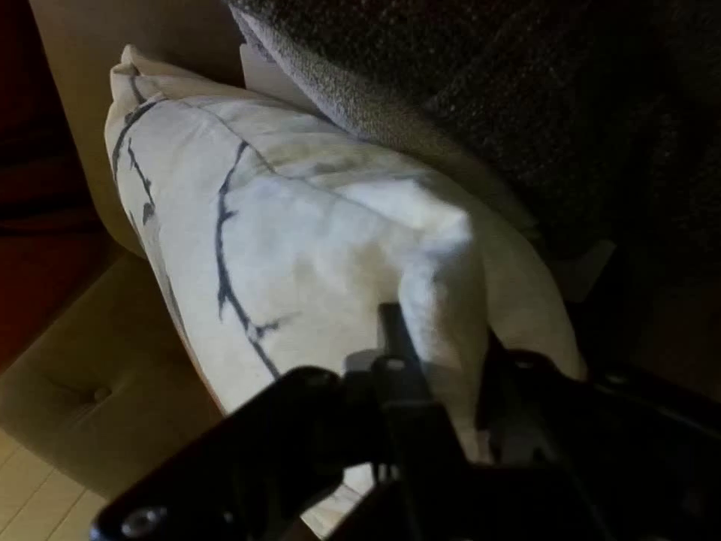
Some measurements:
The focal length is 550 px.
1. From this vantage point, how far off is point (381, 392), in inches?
I'd say 4.6 inches.
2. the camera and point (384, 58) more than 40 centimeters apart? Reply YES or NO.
NO
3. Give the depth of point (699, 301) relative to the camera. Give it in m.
Its depth is about 0.338 meters.
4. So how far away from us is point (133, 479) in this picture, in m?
Its depth is about 0.632 meters.
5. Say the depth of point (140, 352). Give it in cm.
71.5 centimeters or so.
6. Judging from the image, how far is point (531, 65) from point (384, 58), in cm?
Around 6.3 centimeters, point to point.
